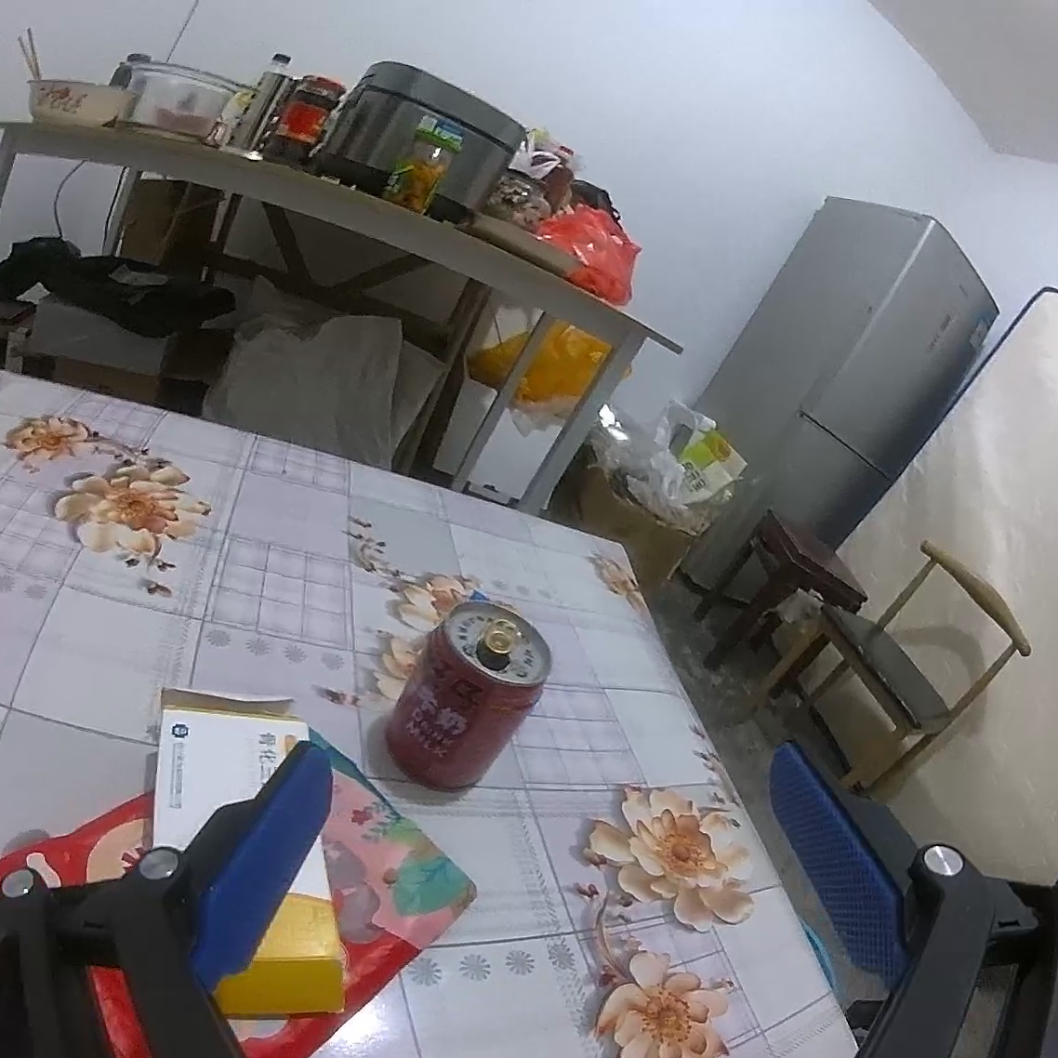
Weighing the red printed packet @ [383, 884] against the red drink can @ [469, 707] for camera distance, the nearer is the red printed packet.
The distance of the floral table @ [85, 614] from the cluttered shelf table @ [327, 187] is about 58.9 cm.
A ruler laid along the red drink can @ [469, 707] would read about 10.8 cm.
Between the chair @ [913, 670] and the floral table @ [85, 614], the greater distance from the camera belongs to the chair.
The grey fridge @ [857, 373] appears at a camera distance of 162.5 cm.
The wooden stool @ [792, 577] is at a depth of 149.0 cm.
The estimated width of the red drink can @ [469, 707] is 6.0 cm.
